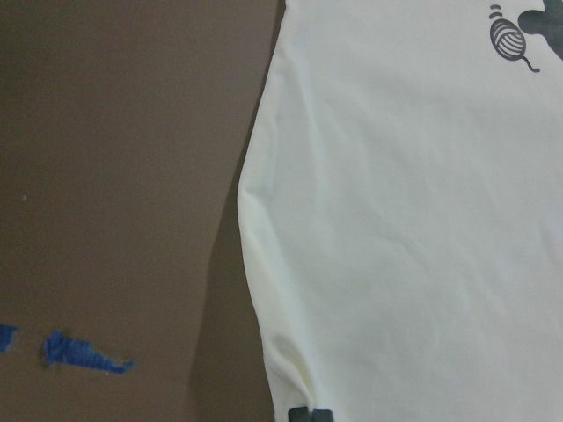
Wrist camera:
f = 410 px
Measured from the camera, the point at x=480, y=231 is 24.6 cm away.
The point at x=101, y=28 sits 19.4 cm from the camera.
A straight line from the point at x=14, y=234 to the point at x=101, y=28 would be 10.3 cm long.
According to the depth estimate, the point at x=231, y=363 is 18.9 cm from the camera.
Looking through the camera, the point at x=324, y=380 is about 20.1 cm away.
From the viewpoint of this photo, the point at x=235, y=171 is 20.4 cm away.
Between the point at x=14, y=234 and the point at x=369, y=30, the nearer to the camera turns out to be the point at x=14, y=234.
